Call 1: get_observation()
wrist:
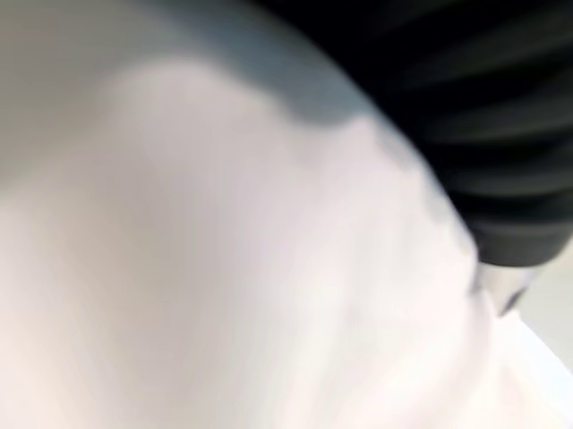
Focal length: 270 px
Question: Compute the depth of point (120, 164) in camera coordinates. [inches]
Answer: Around 4.9 inches.

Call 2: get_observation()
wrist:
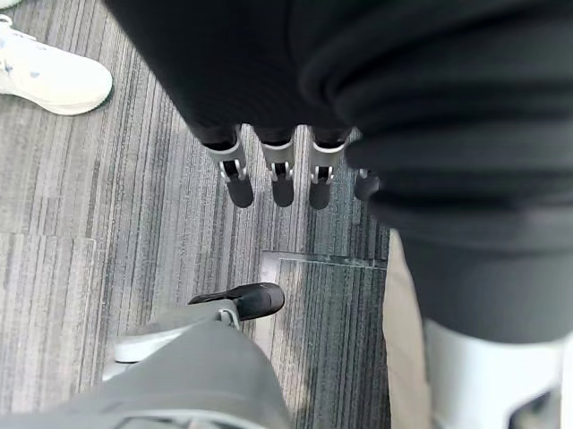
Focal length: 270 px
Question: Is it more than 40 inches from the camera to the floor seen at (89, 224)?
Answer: No.

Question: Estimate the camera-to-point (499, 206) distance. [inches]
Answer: Around 2.0 inches.

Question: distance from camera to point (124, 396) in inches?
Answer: Around 4.4 inches.

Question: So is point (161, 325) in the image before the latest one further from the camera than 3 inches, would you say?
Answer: Yes.

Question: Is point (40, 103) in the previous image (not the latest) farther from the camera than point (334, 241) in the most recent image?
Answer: No.

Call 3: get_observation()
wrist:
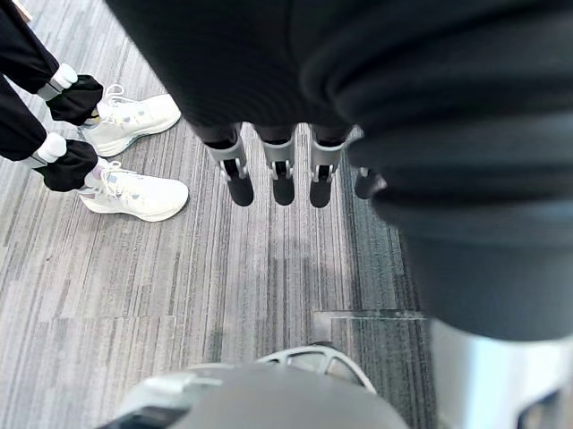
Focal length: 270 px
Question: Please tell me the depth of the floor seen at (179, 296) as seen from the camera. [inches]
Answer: Around 23.1 inches.

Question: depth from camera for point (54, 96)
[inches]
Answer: Around 22.7 inches.

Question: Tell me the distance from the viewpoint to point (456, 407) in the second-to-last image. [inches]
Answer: Around 2.7 inches.

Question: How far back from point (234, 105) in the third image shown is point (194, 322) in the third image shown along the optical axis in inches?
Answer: Around 19.1 inches.

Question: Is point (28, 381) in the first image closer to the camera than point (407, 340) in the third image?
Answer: Yes.

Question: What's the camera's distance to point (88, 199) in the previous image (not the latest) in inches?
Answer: Around 19.7 inches.

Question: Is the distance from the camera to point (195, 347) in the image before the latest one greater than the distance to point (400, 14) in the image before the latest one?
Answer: Yes.

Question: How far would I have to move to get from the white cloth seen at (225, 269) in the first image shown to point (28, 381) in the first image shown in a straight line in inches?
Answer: Around 3.7 inches.

